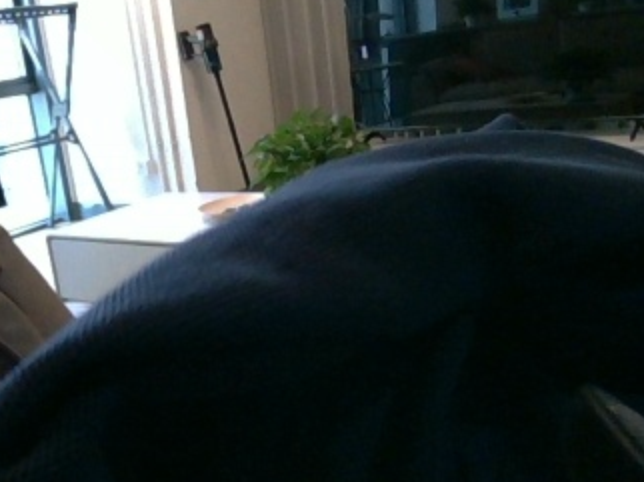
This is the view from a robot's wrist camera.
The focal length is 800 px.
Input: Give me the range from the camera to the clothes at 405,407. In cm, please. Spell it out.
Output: Eleven centimetres.
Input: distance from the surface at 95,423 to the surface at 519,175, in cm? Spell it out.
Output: Six centimetres.
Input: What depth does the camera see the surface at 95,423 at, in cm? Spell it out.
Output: Eight centimetres.
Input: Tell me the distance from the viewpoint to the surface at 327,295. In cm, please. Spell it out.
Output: Nine centimetres.
